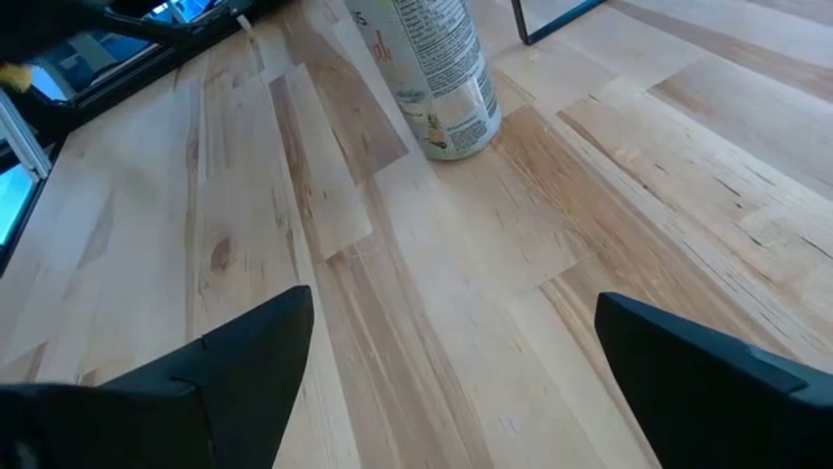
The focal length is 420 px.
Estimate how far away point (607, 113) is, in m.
0.244
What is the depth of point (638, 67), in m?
0.257
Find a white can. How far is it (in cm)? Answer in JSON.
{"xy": [418, 31], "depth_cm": 20.1}
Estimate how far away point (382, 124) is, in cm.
32.5
